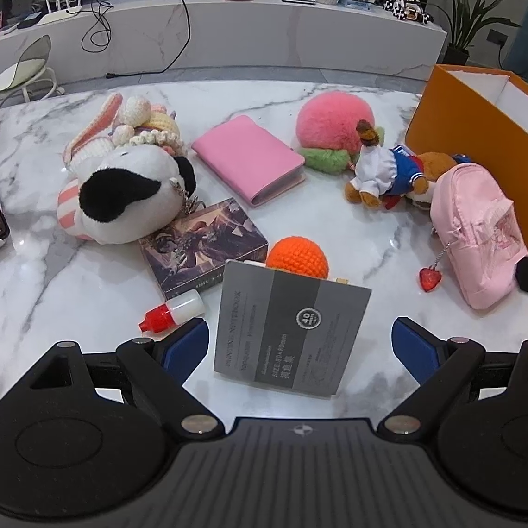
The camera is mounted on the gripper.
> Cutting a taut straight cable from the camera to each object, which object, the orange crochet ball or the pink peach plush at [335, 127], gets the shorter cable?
the orange crochet ball
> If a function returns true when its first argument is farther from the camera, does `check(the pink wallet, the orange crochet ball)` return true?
yes
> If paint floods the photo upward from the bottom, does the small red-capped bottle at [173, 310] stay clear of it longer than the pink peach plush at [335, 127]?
no
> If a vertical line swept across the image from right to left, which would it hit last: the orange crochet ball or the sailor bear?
the orange crochet ball
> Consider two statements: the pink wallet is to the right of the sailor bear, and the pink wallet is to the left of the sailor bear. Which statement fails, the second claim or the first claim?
the first claim
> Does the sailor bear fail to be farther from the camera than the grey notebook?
no
